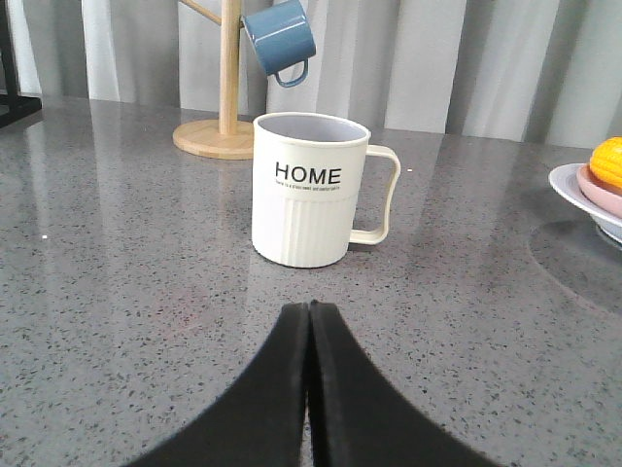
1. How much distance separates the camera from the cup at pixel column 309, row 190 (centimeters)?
about 32.0 cm
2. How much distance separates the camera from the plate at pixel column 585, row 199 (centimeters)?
about 44.3 cm
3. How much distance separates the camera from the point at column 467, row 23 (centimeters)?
about 70.7 cm
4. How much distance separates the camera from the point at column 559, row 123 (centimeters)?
about 76.6 cm
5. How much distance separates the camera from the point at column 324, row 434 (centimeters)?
about 7.4 cm
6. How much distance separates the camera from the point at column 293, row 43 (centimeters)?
about 53.5 cm
